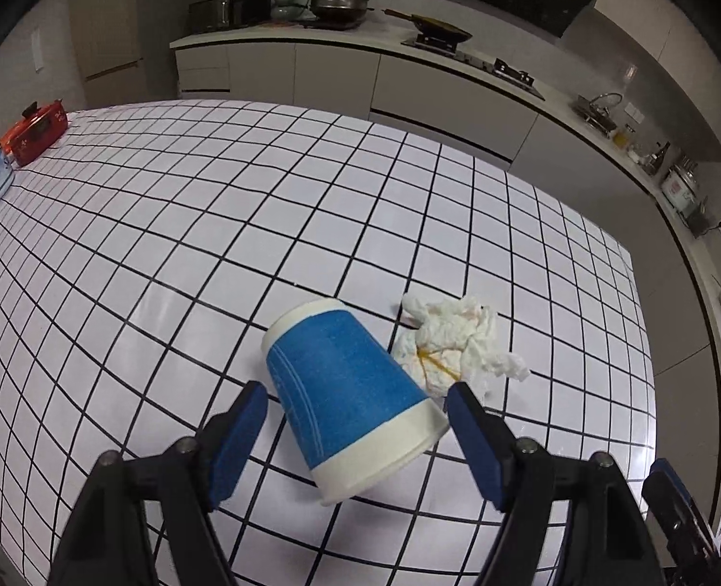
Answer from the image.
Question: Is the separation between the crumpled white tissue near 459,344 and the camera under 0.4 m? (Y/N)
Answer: Y

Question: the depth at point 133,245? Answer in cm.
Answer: about 19.7 cm

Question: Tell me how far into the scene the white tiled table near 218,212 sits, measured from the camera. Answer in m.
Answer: about 0.228 m

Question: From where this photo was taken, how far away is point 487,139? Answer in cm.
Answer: about 127.3 cm

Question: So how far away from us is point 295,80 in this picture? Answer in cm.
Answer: about 130.2 cm

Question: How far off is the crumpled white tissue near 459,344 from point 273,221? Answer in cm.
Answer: about 16.9 cm

